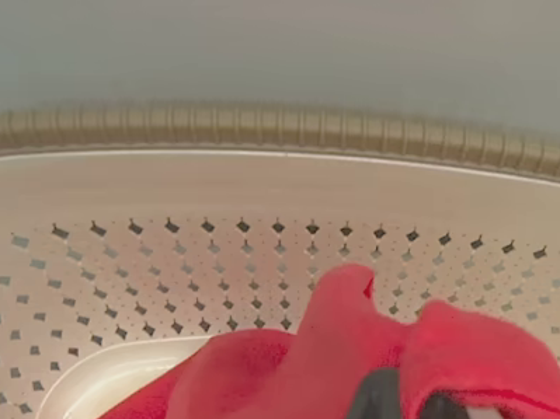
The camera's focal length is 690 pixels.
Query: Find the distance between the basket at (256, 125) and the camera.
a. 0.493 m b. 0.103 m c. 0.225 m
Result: c
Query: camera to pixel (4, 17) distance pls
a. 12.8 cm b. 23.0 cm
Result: b
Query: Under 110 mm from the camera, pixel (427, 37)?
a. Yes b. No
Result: b
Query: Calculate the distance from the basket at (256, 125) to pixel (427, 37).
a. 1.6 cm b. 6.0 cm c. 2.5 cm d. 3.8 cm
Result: b
